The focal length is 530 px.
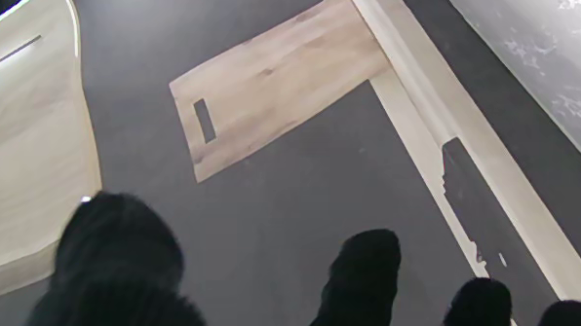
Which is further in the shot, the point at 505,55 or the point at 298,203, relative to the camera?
the point at 298,203

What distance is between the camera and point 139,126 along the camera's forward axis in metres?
0.831

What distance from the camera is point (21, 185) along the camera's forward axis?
2.843 ft

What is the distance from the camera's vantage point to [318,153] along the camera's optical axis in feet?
2.225

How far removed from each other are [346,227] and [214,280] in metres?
0.174

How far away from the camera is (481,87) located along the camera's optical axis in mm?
607

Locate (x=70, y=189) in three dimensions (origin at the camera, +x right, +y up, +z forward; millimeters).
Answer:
(-314, -41, 824)

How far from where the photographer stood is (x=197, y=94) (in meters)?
0.813

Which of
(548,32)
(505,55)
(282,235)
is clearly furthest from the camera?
(282,235)

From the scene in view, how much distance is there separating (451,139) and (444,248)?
134 millimetres

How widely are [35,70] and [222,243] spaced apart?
54.3cm

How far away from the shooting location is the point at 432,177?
589 millimetres

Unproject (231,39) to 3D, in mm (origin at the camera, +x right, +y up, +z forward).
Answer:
(-83, 183, 844)

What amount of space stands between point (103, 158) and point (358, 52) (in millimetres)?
402

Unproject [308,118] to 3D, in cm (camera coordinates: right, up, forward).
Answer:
(2.7, 5.8, 71.1)

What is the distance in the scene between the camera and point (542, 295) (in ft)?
1.547

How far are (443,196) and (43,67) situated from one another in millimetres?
748

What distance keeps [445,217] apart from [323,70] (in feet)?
0.935

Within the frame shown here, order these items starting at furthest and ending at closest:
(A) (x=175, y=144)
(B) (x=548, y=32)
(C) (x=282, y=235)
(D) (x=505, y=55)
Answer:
(A) (x=175, y=144) → (C) (x=282, y=235) → (D) (x=505, y=55) → (B) (x=548, y=32)

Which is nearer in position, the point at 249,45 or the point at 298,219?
the point at 298,219

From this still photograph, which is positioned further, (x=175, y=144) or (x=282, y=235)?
(x=175, y=144)

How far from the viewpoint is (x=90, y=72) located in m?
0.941

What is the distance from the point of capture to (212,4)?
90.3cm
